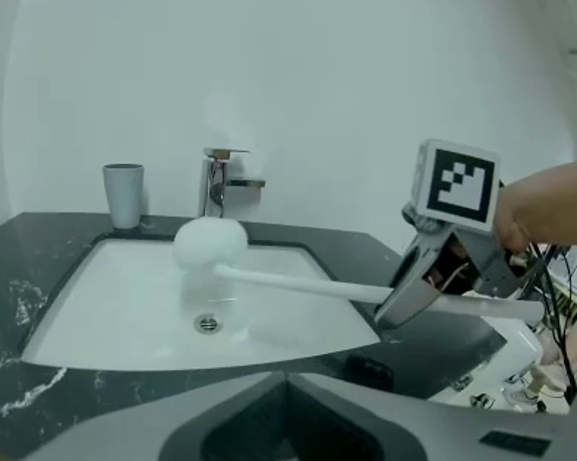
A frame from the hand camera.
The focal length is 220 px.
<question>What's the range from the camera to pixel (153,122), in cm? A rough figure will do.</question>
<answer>47 cm</answer>
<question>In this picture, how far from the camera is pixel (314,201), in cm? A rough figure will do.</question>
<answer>70 cm</answer>
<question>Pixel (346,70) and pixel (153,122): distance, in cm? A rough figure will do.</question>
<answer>53 cm</answer>
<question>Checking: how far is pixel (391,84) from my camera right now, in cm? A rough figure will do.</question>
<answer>63 cm</answer>
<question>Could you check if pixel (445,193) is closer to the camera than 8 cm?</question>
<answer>No</answer>
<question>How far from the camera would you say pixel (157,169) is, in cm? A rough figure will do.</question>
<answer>51 cm</answer>
